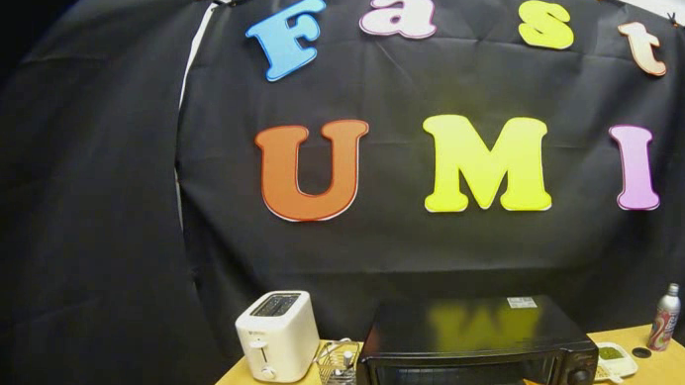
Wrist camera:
Euclidean distance the spot at pixel (314,314) to the spot at pixel (225,235) (cm) = 34.3
Euclidean the spot at pixel (209,366)–the spot at pixel (664,326) (cm) = 119.6
viewer distance to the spot at pixel (225,235) (cm) = 82.9
